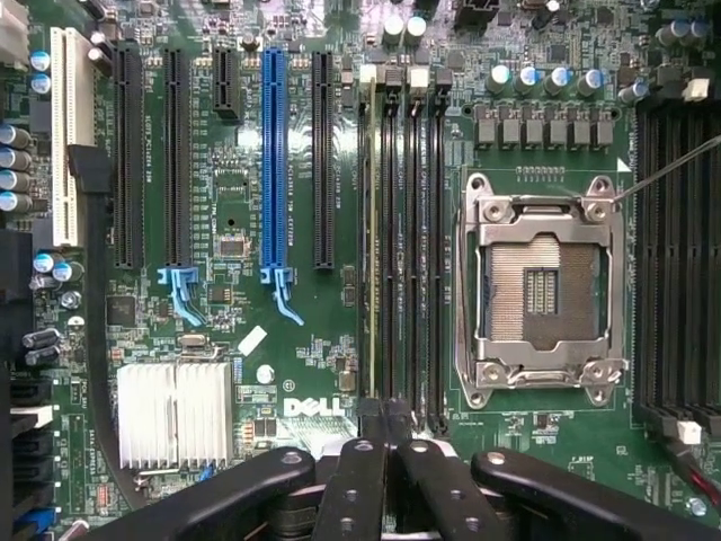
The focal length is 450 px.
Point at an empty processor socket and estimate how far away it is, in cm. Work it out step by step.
Pixel: (539, 291)
Endpoints: (541, 196), (541, 387)
Size in the image = 387 - 196 = 191 px
Physical size: about 8.3 cm
Depth = focal length * physical size / size in the image = 450 * 8.3 / 191 = 19.6 cm
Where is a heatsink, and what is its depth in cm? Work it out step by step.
Pixel: (175, 411)
Endpoints: (118, 416), (229, 413)
Size in the image = sqrt((229 - 118)^2 + (416 - 413)^2) = 111 px
Physical size: about 4.4 cm
Depth = focal length * physical size / size in the image = 450 * 4.4 / 111 = 17.8 cm
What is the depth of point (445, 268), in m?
0.19
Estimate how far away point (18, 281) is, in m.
0.18
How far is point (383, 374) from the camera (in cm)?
19.2
